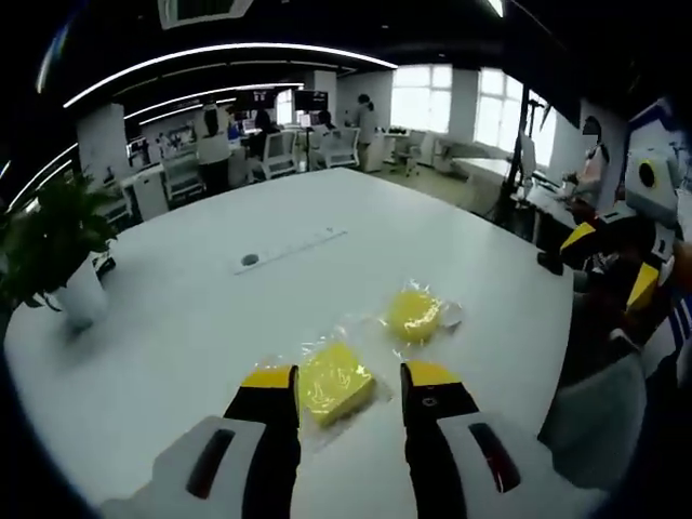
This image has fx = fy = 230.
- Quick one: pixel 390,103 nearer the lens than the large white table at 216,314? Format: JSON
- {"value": false}
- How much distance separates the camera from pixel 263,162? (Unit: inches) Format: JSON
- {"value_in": 92.3}
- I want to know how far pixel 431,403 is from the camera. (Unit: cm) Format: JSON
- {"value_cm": 6.6}
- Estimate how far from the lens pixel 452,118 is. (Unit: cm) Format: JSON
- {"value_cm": 383.3}
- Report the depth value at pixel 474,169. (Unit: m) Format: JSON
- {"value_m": 1.814}
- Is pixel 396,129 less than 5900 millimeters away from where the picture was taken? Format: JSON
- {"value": true}
